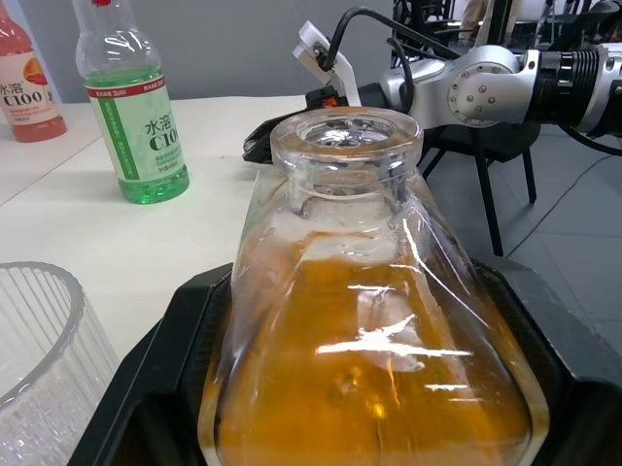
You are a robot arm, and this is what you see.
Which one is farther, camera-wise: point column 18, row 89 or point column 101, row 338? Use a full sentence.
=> When point column 18, row 89 and point column 101, row 338 are compared by camera distance, the farther is point column 18, row 89.
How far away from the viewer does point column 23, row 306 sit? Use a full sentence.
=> Point column 23, row 306 sits 129 millimetres from the camera.
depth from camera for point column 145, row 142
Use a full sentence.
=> In camera coordinates, point column 145, row 142 has a depth of 323 millimetres.
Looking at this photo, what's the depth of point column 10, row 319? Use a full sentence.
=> Point column 10, row 319 appears at a camera distance of 128 millimetres.
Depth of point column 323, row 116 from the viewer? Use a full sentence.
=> The z-distance from the camera to point column 323, row 116 is 96 millimetres.
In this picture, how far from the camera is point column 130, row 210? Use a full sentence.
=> The camera depth at point column 130, row 210 is 338 millimetres.
